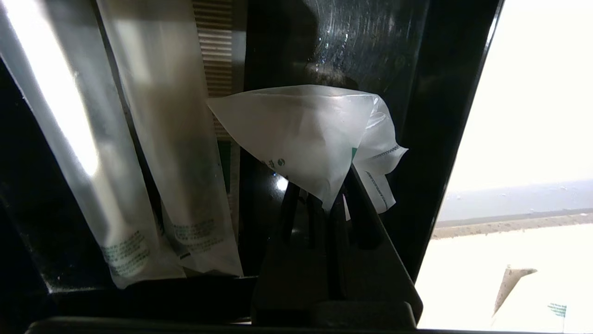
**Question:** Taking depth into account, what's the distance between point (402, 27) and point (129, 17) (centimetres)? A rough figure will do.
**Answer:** It's about 12 cm.

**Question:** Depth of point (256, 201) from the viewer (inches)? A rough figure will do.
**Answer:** Looks like 7 in.

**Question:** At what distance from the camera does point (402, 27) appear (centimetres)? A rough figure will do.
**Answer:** I'd say 14 cm.

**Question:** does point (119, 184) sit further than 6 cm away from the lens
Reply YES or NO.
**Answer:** YES.

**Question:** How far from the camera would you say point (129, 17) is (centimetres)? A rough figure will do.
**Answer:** I'd say 11 cm.

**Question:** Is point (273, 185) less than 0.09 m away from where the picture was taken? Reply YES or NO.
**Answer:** NO.

